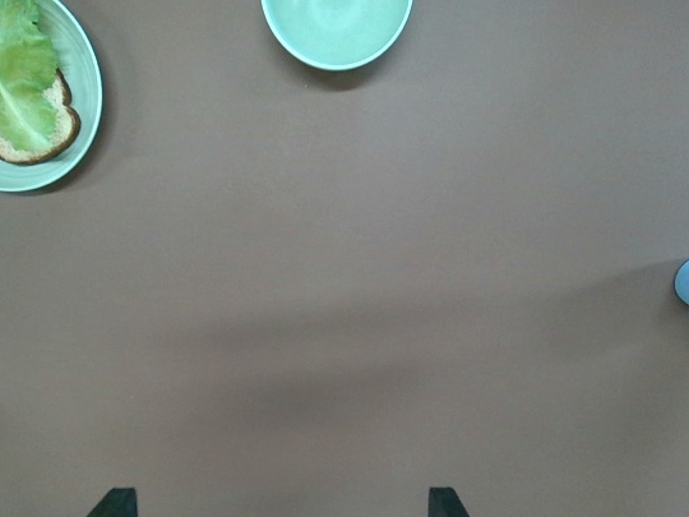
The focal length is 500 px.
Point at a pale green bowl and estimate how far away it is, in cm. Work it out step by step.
Position in the image: (332, 35)
Edge pixels: (274, 35), (398, 35)
Apparent size = 398 - 274 = 124 px
Physical size ≈ 11.3 cm
Distance = focal length × physical size / apparent size = 500 × 11.3 / 124 = 45.6 cm
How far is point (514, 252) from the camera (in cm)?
53.4
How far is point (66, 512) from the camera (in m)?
0.607
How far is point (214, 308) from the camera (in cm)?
54.9
